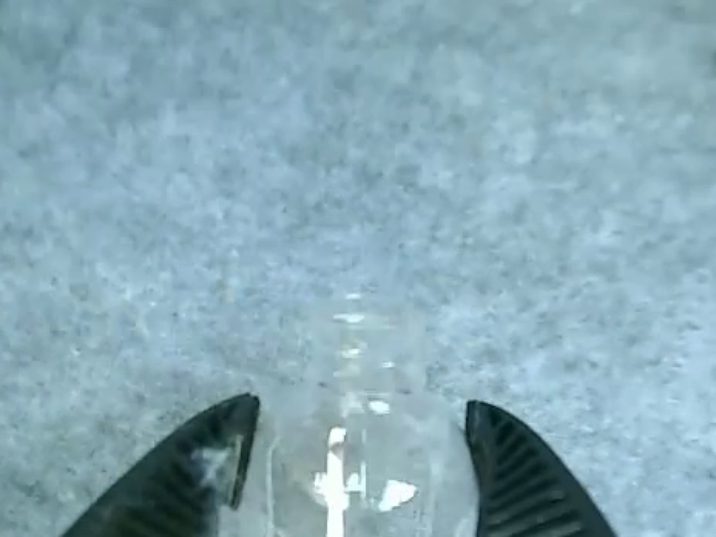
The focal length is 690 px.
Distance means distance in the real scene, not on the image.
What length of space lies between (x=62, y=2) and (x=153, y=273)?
2.08 inches

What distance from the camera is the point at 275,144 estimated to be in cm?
13.5

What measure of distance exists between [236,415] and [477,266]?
0.059 meters

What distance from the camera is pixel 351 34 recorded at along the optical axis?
0.421ft

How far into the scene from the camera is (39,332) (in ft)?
0.487

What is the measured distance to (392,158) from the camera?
0.136 metres

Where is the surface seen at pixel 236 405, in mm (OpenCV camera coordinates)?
(-21, 24, 119)

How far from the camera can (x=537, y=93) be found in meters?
0.133

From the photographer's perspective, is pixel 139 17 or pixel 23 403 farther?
pixel 23 403

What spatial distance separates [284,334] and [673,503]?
102mm

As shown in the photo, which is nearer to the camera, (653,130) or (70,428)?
(653,130)

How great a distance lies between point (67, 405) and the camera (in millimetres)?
154

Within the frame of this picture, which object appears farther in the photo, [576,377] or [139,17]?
[576,377]

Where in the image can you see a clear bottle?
(347, 536)

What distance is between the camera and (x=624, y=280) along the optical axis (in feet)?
0.479

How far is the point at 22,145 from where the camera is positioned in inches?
5.30

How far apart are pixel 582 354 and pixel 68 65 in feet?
0.390

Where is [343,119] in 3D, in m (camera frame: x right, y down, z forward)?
(-0.003, -0.028, 0.134)
